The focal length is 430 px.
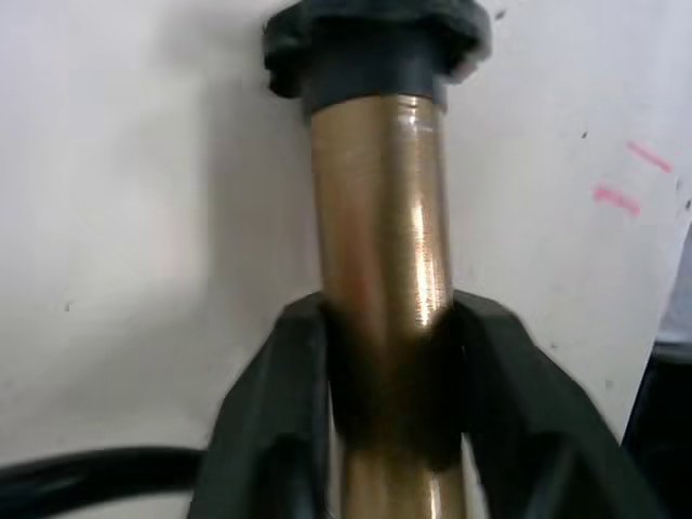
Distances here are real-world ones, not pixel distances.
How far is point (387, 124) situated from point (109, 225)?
0.062m

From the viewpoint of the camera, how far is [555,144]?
0.128 metres

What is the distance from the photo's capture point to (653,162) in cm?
14.2

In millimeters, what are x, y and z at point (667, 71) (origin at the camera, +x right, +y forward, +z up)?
(108, 142, 63)

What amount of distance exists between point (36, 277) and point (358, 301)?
0.067 metres

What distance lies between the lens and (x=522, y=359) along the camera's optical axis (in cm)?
6.6

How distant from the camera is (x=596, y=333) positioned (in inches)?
5.38

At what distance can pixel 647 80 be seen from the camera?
5.48 inches

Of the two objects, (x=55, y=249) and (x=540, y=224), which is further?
(x=540, y=224)

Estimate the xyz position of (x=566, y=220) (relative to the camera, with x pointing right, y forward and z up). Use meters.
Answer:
(0.067, 0.131, 0.012)

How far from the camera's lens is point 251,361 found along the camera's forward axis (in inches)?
2.87

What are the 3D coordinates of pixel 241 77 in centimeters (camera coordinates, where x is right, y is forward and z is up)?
(-2.4, 9.5, 4.1)

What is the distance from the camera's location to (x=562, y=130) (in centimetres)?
12.8

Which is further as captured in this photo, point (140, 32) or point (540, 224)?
point (540, 224)

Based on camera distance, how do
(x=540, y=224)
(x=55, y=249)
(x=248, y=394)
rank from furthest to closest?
(x=540, y=224) → (x=55, y=249) → (x=248, y=394)

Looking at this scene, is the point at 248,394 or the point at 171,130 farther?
the point at 171,130

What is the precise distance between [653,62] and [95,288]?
17.9cm

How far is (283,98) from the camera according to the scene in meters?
0.097

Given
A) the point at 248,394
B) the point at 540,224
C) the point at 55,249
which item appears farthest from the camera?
the point at 540,224

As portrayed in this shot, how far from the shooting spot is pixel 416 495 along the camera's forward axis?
0.078m

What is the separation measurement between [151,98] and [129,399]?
2.58 inches

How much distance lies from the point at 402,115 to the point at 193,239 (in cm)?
5.3

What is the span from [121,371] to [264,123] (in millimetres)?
63
